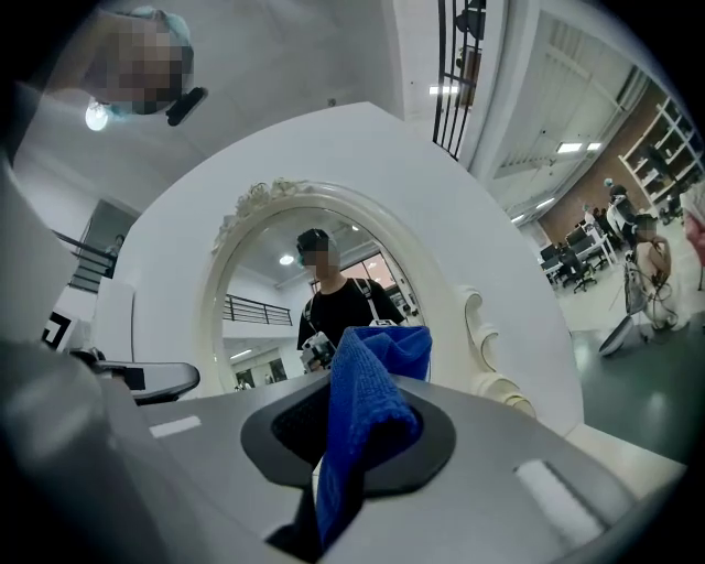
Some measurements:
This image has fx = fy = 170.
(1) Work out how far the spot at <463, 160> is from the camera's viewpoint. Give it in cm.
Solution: about 183 cm
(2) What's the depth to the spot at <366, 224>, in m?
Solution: about 0.29 m
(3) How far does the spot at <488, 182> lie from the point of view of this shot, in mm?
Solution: about 1746 mm
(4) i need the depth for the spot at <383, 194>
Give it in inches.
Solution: about 13 in
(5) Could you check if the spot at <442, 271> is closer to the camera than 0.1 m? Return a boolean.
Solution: false
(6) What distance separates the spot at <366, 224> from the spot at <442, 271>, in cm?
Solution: about 15 cm
